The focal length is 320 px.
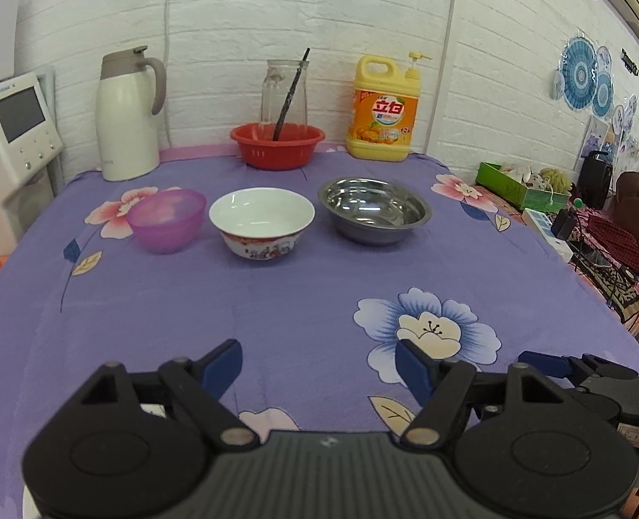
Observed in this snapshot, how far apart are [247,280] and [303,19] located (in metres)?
0.59

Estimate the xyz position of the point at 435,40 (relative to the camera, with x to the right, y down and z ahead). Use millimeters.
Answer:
(287, -559, 618)

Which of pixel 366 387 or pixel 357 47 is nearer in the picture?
pixel 366 387

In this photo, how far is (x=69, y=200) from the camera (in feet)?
1.44

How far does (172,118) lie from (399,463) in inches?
29.08

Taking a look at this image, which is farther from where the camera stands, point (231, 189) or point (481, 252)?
point (231, 189)

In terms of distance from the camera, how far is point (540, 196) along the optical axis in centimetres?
73.8

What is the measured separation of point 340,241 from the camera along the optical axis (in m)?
0.39

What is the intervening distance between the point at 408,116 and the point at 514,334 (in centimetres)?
52.0

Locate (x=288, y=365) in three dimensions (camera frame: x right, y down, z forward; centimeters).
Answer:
(-2.5, 8.3, 23.6)

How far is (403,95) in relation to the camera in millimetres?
588

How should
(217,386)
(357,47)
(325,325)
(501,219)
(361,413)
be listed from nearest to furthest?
(217,386), (361,413), (325,325), (501,219), (357,47)

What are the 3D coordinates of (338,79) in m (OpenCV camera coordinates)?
(0.041, -0.417, 0.645)

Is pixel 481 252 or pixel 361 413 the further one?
pixel 481 252

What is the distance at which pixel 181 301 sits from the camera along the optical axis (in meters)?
0.28

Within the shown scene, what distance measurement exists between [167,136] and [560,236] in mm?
945

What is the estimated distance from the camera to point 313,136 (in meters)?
0.61

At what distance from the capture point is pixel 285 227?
1.222 ft

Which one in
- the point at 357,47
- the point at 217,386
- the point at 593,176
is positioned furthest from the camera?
the point at 593,176

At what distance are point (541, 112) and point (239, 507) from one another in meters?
1.22

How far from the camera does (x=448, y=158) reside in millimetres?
845

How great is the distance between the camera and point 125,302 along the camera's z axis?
0.880 ft
